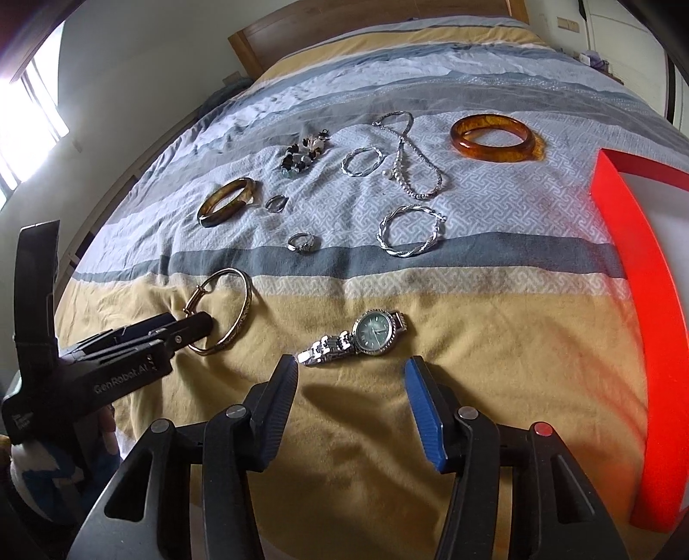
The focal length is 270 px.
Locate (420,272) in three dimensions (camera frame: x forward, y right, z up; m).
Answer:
(0.135, 0.036, 0.011)

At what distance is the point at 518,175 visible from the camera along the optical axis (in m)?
0.144

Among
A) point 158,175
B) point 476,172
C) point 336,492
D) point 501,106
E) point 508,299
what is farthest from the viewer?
point 158,175

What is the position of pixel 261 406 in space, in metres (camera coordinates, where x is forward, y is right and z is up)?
(0.078, -0.029, -0.037)

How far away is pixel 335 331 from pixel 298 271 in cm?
5.2

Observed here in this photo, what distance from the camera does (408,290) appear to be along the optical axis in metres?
0.132

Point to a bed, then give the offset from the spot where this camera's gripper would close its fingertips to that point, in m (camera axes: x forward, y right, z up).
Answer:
(387,430), offset (-0.029, 0.014, -0.021)

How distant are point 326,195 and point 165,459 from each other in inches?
7.93

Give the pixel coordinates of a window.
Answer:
(26,120)

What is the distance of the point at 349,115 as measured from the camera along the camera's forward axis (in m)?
0.290

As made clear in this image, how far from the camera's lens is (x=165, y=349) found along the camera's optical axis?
0.391 ft

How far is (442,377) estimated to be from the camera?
0.339ft

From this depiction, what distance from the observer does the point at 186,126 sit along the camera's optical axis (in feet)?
4.375

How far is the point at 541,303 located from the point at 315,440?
0.121 m

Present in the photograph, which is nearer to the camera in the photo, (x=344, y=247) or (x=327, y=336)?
(x=327, y=336)

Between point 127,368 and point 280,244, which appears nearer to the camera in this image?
point 127,368

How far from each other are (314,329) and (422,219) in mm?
91

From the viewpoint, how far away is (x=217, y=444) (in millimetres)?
58

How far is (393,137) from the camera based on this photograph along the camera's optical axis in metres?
0.222
